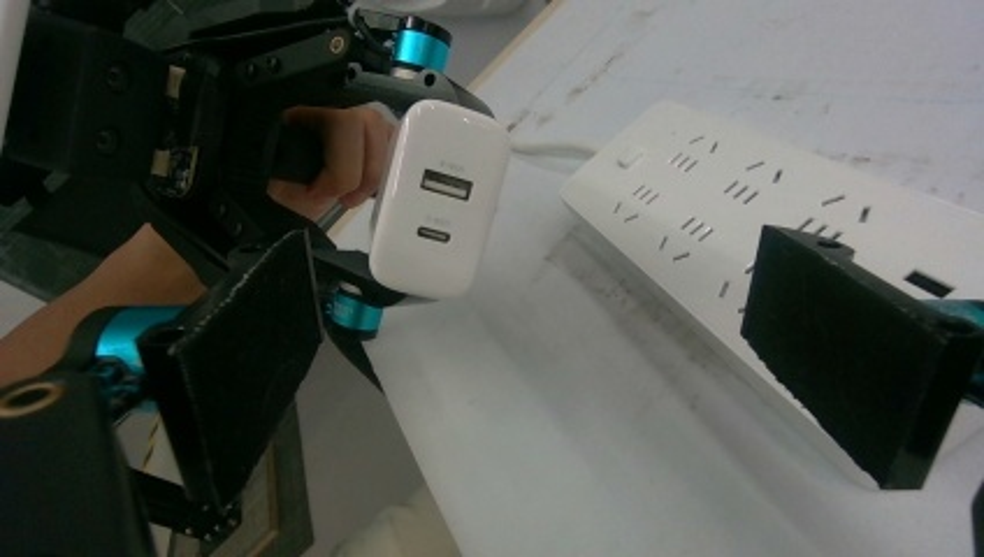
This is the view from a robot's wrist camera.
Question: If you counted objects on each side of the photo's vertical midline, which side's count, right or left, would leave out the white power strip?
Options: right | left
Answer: left

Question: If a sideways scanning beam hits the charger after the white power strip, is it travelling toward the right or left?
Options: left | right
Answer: left

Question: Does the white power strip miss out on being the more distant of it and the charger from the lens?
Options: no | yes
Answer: no

